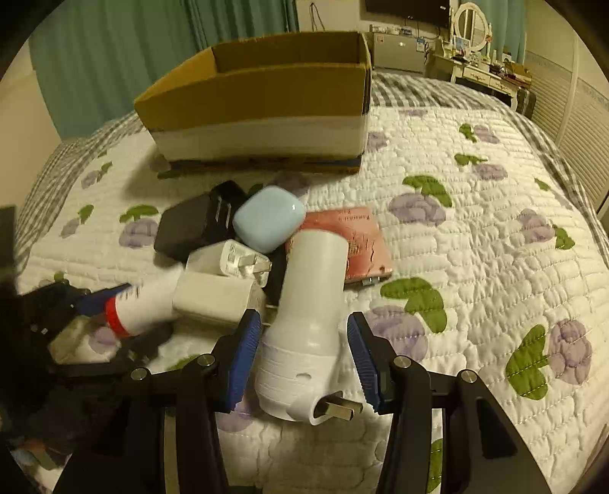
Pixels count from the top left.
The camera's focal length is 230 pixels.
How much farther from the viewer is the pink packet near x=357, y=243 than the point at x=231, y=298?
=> The depth gap between the point at x=231, y=298 and the farther pink packet near x=357, y=243 is 3.4 cm.
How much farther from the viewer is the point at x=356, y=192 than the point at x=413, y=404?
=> The depth gap between the point at x=413, y=404 and the farther point at x=356, y=192 is 14.5 cm.
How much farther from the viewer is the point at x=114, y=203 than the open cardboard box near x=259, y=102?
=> The depth gap between the open cardboard box near x=259, y=102 and the farther point at x=114, y=203 is 6.8 cm.
